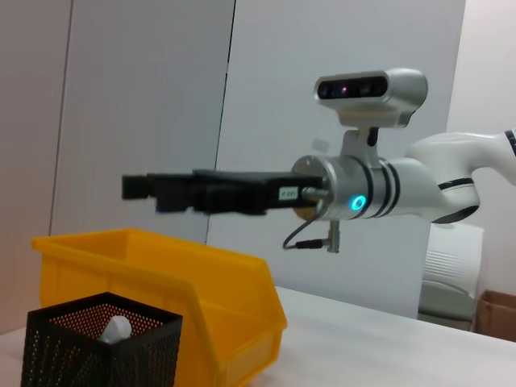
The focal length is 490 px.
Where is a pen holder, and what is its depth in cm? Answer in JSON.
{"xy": [96, 355], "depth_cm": 28.7}
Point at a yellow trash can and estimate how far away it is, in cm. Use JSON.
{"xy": [202, 283], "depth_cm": 54.5}
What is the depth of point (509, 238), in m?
2.652
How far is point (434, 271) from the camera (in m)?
2.679
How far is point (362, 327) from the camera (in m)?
0.726
